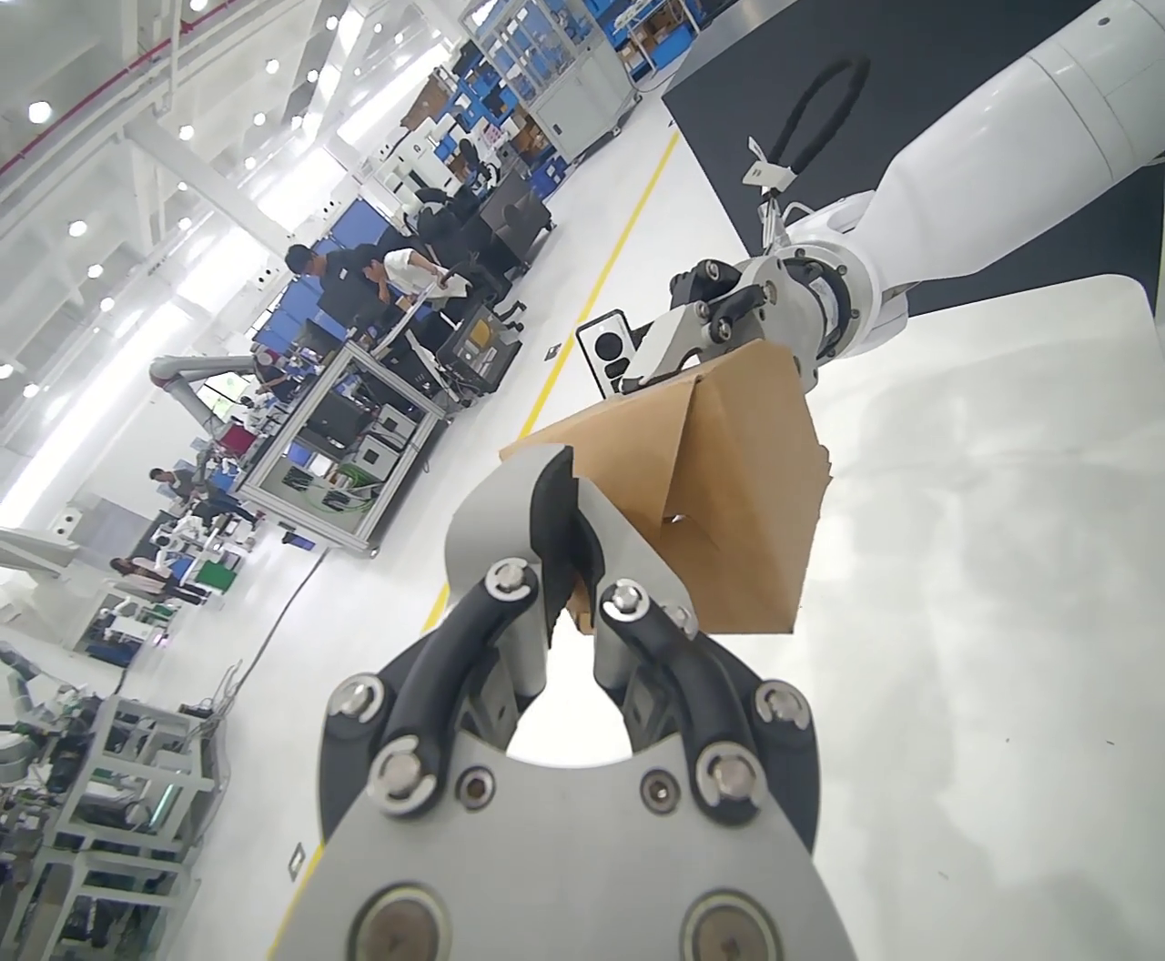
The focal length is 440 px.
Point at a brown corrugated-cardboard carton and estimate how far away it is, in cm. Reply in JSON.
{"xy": [714, 461], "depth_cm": 13.9}
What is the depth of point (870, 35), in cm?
60.8
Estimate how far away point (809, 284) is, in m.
0.23
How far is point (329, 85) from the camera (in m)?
5.98
